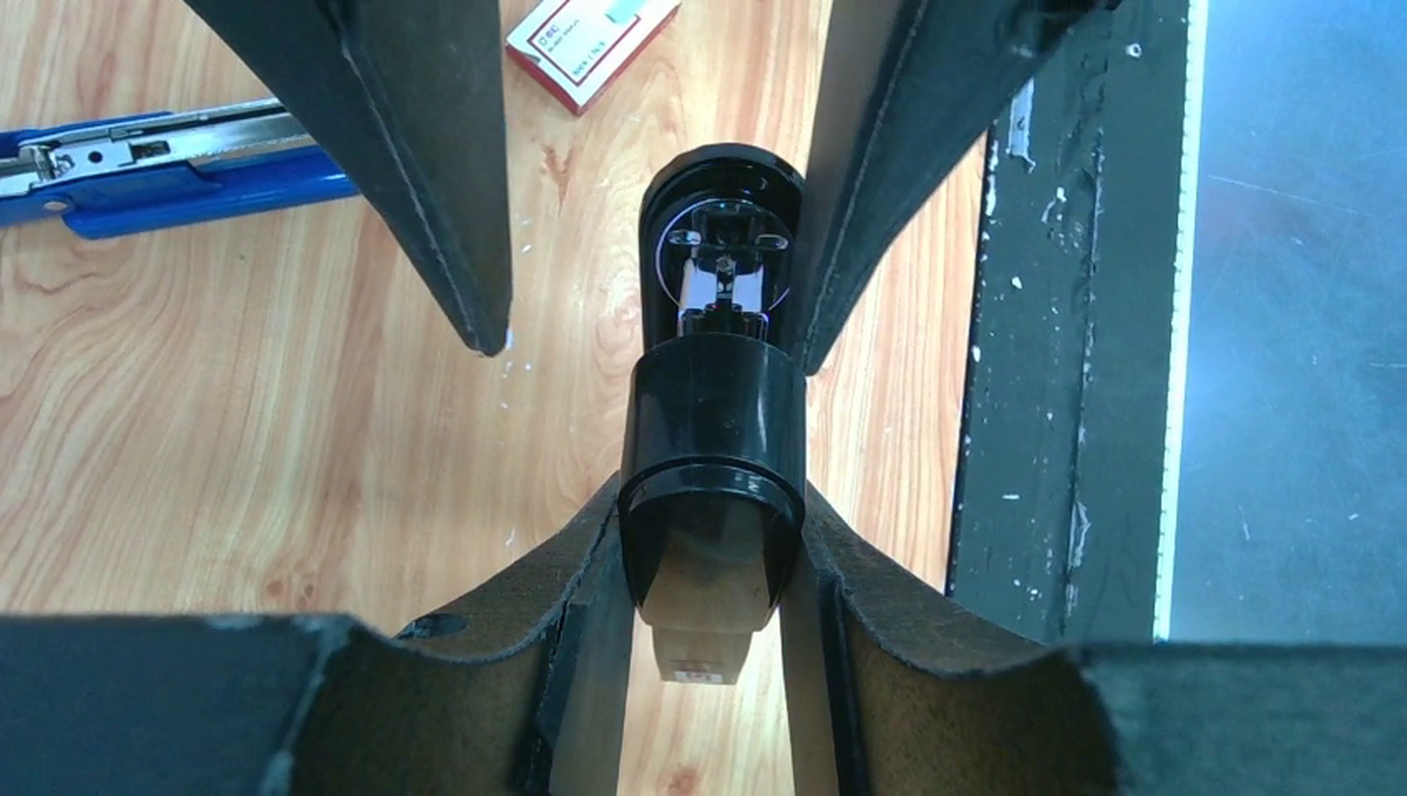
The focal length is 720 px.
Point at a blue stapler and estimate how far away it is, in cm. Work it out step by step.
Location: (130, 174)
Edge pixels: (167, 113), (180, 224)
Size in pixels = √((180 - 167)² + (224 - 113)²) = 112 px
Actual size ≈ 3.8 cm
Depth = focal length × actual size / size in pixels = 720 × 3.8 / 112 = 24.4 cm
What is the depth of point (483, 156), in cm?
11.8
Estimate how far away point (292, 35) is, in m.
0.076
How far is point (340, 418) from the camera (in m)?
0.270
